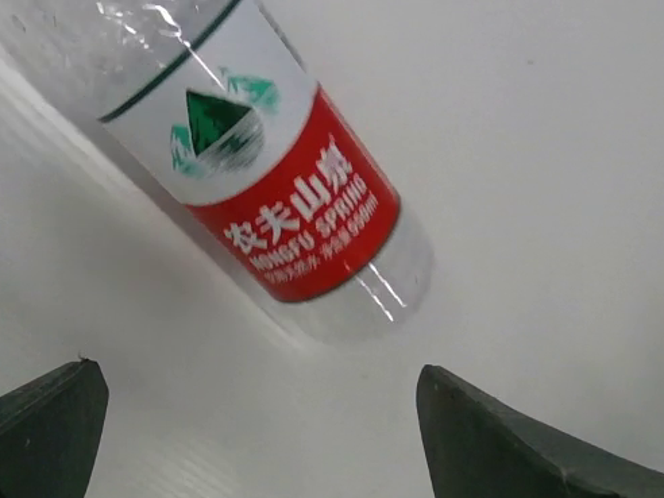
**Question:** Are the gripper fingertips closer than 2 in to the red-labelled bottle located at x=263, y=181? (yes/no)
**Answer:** no

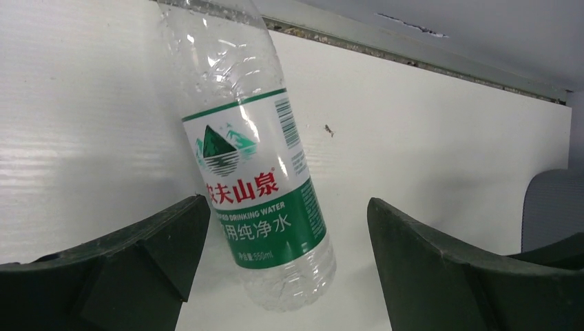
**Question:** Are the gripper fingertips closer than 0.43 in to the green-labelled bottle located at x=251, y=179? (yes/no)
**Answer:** no

